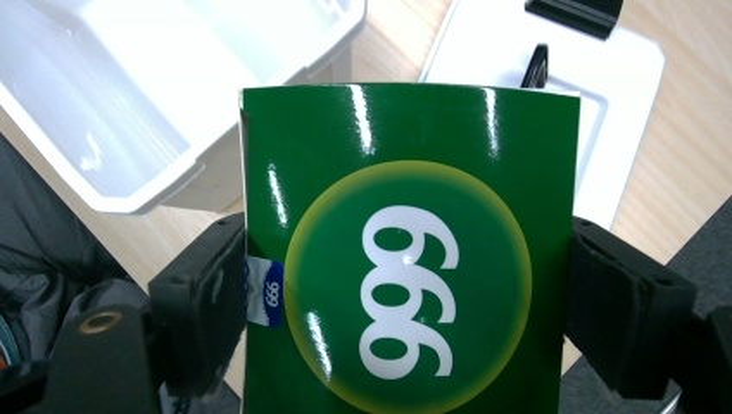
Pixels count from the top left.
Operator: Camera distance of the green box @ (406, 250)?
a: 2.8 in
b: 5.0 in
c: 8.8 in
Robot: a: 2.8 in
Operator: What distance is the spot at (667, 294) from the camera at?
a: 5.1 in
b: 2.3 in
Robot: b: 2.3 in
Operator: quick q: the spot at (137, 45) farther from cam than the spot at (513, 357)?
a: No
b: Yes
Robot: b: Yes
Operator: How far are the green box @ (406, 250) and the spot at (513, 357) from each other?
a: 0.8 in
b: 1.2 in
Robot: b: 1.2 in
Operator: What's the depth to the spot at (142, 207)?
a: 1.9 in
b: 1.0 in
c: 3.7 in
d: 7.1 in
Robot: d: 7.1 in
